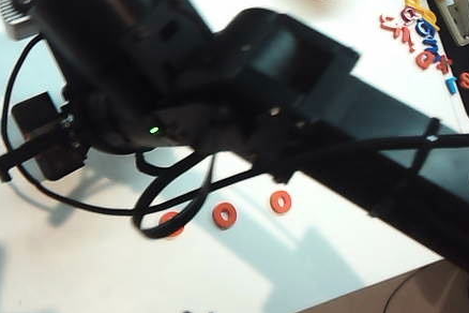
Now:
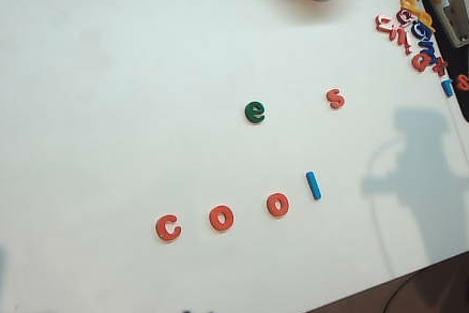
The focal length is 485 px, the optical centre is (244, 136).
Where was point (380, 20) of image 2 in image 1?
[384, 19]
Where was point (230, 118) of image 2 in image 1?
hidden
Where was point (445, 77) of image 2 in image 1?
[449, 75]
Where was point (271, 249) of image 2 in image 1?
[274, 246]
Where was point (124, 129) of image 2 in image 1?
hidden
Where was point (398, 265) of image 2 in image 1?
[400, 263]
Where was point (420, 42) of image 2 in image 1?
[424, 40]
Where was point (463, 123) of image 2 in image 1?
[466, 121]
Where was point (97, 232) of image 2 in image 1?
[102, 228]
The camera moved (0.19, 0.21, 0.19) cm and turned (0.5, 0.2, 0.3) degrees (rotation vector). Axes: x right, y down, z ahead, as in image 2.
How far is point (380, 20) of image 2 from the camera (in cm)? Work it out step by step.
Match in image 1: (384, 19)
Lens distortion: small
With the camera's turn undone = (384, 19) rotated by (-0.5, -0.2, -0.3) degrees = (381, 23)
Shift in y = 23 - 20 = 3 px, too small to triangulate
Depth by eye ≈ 65.4 cm
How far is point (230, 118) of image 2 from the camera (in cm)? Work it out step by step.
Match in image 1: hidden, so can't triangulate
Depth by eye ≈ 51.9 cm
